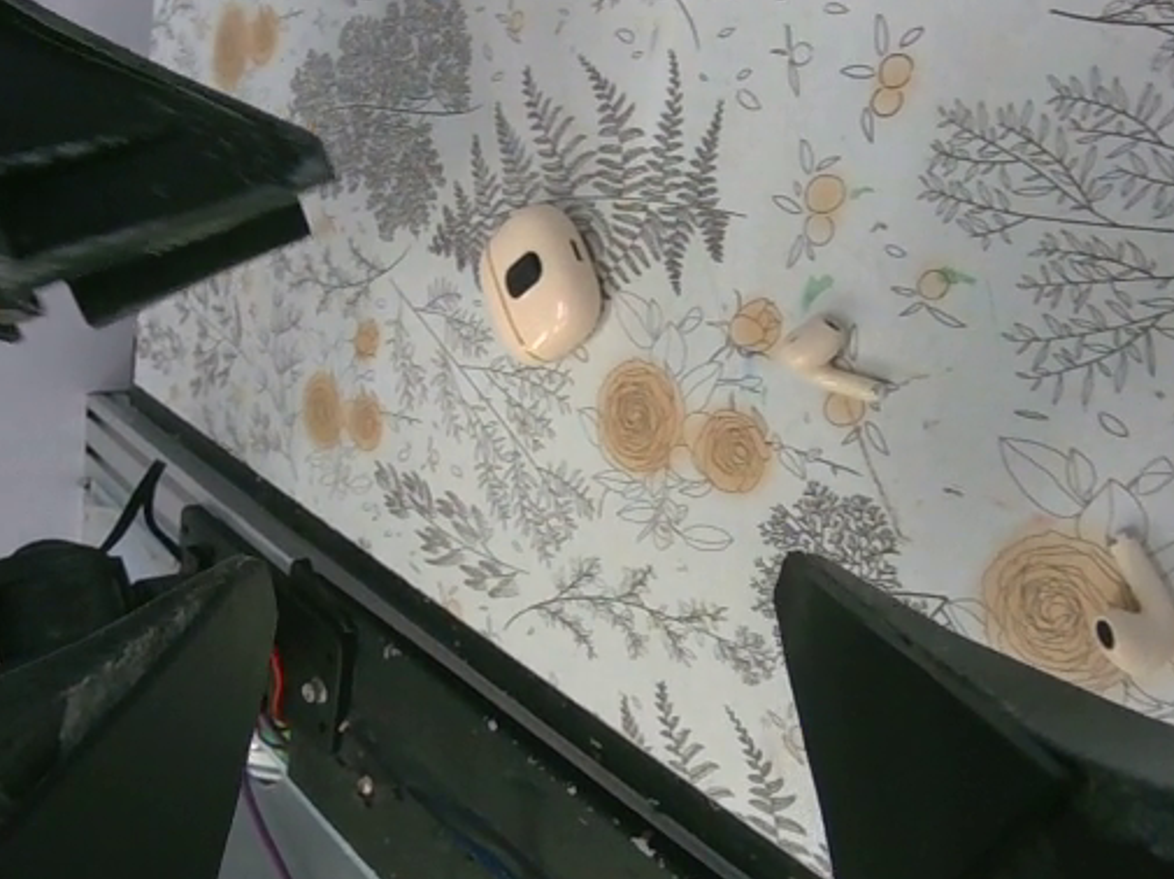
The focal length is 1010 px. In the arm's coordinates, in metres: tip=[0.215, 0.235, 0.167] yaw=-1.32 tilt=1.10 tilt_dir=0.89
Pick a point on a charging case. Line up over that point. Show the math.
Charging case: at (542, 282)
Where the gripper would land: (1018, 489)
Offset right in the picture ≈ -0.155 m
Offset up in the picture ≈ 0.060 m
Picture right, in the arm's axes = (cos(yaw), sin(yaw)) = (cos(-1.32), sin(-1.32)) = (0.248, -0.969)
Picture up, in the arm's axes = (-sin(yaw), cos(yaw)) = (0.969, 0.248)
Move = offset right × picture right + offset up × picture up = -0.155 × (0.248, -0.969) + 0.060 × (0.969, 0.248) = (0.020, 0.165) m
Target = tip + move = (0.215, 0.235) + (0.020, 0.165) = (0.235, 0.400) m
Distance to move = √(0.020² + 0.165²) = 0.166 m
Lined up before moving (within 0.02 m)? 0.166 ≥ 0.02, so no
